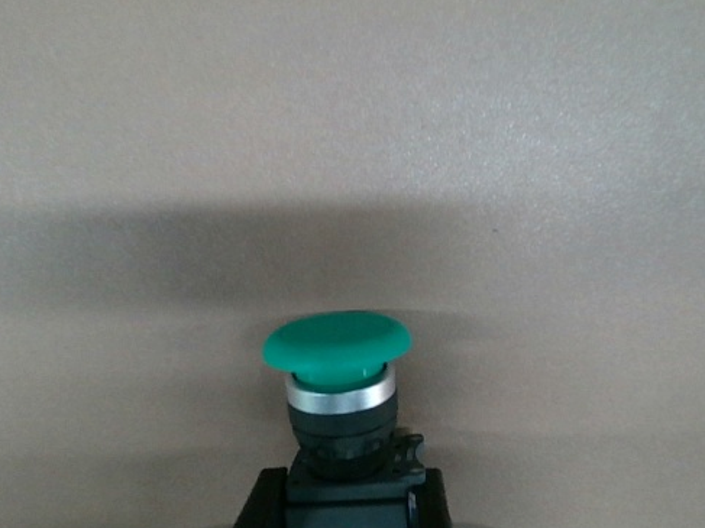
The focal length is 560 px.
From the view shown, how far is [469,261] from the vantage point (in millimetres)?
154

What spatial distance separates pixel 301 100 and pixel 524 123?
2.35 inches

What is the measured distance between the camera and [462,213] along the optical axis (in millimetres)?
153

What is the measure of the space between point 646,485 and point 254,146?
15.0 cm

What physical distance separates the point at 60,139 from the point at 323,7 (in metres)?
0.080

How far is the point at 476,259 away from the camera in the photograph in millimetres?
154

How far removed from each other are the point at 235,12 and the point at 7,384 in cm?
12.5

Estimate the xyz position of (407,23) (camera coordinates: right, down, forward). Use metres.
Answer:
(0.014, -0.062, 0.148)

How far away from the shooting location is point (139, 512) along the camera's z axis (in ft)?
0.559

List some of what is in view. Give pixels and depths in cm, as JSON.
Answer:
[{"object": "button", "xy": [338, 379], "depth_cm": 13.8}]

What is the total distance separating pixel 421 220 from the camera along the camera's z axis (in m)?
0.154

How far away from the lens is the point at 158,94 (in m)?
0.155

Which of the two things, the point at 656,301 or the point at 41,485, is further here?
the point at 41,485

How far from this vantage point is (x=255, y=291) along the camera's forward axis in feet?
0.523

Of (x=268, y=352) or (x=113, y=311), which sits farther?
(x=113, y=311)

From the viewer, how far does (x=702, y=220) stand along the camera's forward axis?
14.8 cm

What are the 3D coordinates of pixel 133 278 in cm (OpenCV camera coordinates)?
(-6.2, 0.4, 16.2)
